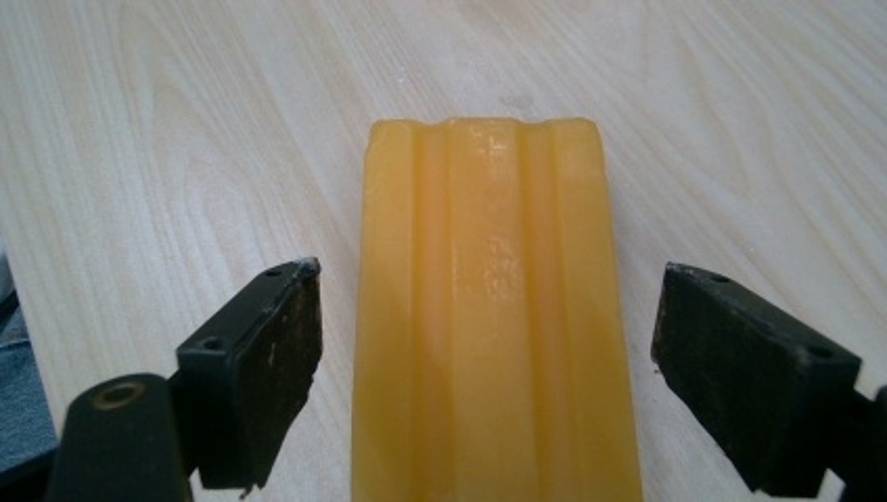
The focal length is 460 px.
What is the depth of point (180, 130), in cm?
17.2
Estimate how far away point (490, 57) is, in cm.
17.7
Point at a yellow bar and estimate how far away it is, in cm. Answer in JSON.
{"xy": [494, 419], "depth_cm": 11.5}
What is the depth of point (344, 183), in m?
0.165
